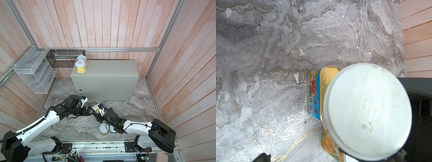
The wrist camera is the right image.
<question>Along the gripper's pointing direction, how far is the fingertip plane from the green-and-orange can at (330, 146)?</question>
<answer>About 10.7 cm.</answer>
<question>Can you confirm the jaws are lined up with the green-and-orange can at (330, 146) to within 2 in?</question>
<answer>Nope.</answer>
